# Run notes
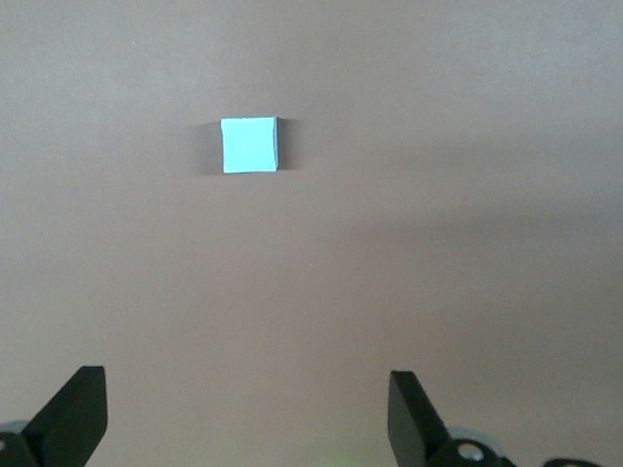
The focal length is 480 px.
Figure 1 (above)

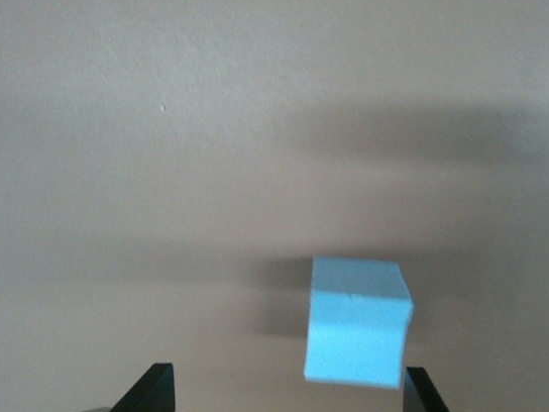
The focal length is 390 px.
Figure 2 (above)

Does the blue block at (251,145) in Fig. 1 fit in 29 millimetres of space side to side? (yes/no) no
